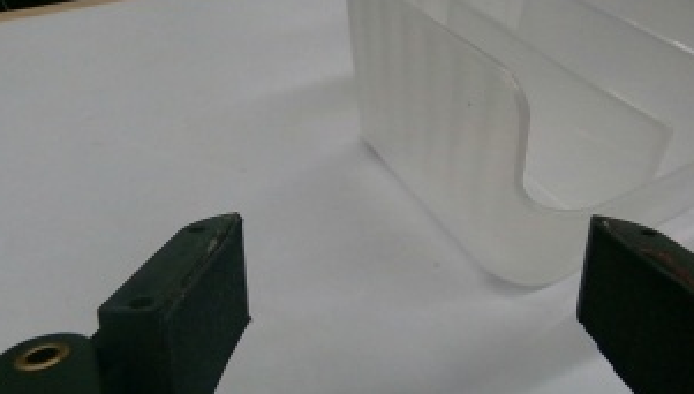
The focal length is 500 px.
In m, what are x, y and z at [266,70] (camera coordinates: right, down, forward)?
(-0.050, -0.078, 0.316)

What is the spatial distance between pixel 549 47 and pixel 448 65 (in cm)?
12.7

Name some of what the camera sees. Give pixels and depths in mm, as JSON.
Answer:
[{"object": "container", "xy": [455, 139], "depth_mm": 175}]

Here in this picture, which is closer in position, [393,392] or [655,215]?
[393,392]

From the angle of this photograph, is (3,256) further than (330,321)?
Yes

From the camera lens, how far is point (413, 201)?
23.1 centimetres

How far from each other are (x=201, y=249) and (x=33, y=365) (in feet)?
0.09

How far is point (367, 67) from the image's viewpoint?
21.9cm

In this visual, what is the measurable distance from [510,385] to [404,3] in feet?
0.44

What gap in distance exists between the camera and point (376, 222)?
0.727 feet

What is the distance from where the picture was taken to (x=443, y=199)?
0.20 metres

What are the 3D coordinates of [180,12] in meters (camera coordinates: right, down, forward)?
(-0.121, -0.134, 0.375)

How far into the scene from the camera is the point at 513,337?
178 millimetres

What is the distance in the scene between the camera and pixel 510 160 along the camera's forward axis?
0.15 metres

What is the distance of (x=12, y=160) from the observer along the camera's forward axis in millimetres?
255

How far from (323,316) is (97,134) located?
16.7 cm

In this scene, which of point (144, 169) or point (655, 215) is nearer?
point (655, 215)

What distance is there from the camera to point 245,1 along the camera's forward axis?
0.39m
